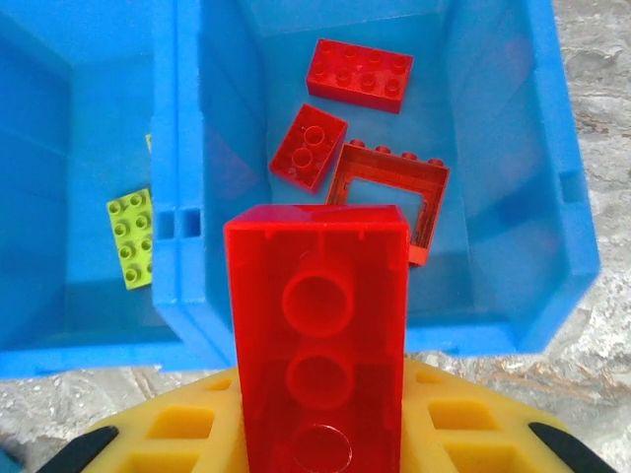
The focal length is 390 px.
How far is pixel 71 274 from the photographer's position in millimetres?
267

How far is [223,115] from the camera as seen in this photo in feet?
0.588

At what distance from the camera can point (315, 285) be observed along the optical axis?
0.201ft

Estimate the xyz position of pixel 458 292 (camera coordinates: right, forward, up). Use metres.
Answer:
(0.088, 0.237, -0.034)

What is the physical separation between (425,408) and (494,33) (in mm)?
183

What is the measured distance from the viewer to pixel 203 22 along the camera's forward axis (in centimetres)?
16.5

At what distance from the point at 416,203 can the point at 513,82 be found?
91 millimetres

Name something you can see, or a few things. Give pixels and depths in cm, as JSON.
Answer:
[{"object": "translucent red rectangular plastic brick", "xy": [318, 335], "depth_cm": 6.2}]

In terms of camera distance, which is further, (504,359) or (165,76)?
(504,359)

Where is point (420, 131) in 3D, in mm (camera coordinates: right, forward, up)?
(68, 253, 69)

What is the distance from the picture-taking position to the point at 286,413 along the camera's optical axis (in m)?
0.067

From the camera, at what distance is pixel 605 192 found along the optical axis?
0.239m

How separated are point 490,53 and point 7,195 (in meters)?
0.281

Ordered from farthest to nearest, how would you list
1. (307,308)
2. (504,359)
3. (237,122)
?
(504,359)
(237,122)
(307,308)

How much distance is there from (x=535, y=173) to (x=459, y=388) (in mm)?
112

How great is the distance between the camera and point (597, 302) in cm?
23.1

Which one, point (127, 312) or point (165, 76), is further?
point (127, 312)

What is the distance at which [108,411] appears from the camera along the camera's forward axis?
259mm
